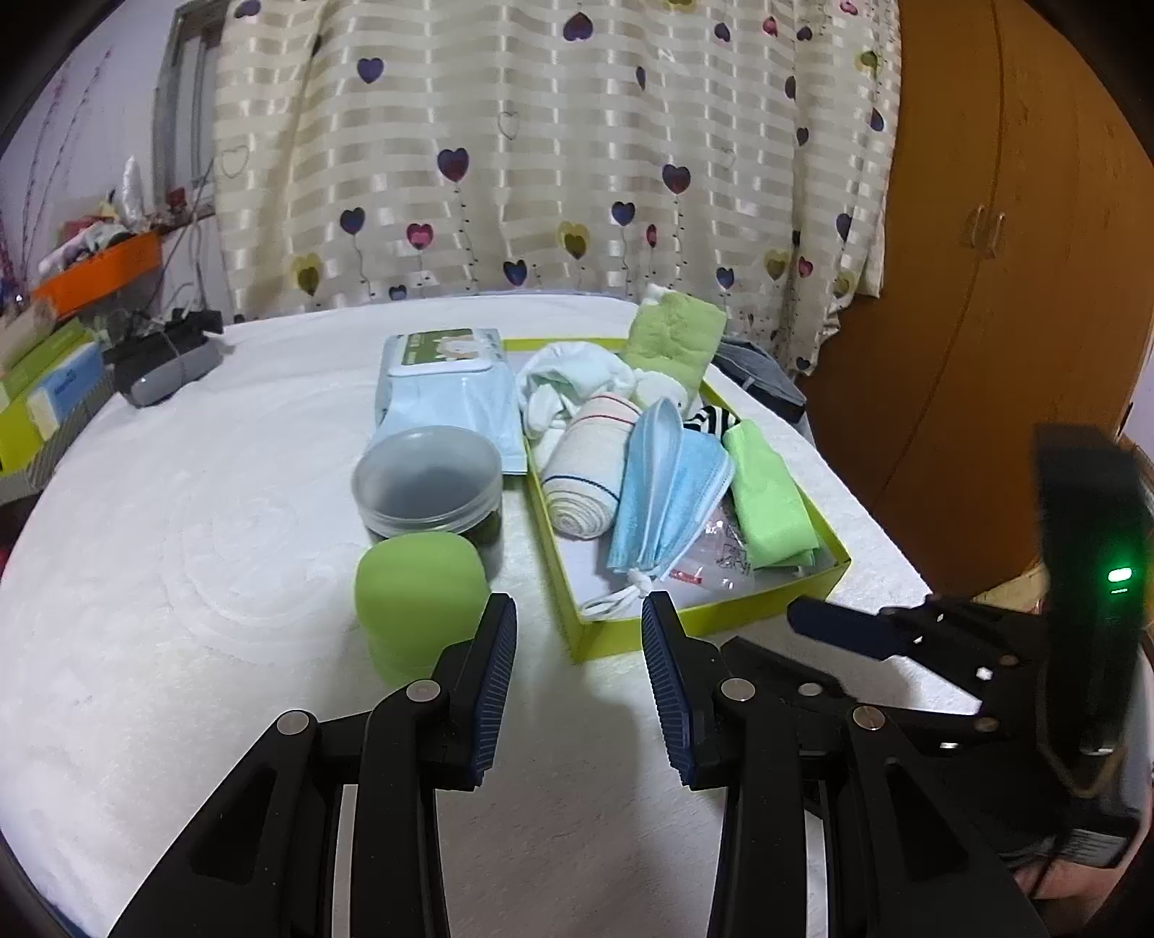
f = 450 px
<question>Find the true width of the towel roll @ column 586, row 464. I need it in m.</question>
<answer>0.038 m</answer>
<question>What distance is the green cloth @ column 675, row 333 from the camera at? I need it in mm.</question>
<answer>266 mm</answer>
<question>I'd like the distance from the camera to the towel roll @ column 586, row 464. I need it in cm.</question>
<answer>22.0 cm</answer>
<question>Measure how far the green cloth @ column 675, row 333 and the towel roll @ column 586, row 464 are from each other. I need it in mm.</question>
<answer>115 mm</answer>
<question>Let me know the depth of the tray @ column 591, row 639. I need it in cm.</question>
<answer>17.7 cm</answer>
